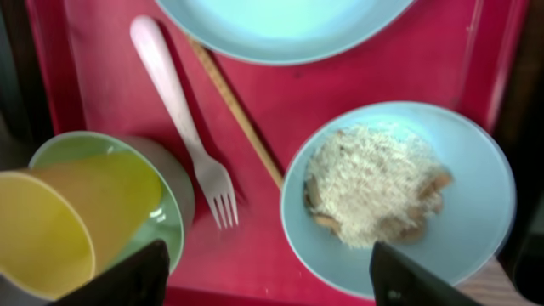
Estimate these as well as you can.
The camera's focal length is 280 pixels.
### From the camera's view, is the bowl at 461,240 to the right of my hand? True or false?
True

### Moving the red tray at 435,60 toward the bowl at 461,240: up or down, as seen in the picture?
down

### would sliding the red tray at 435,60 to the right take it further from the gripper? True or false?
True

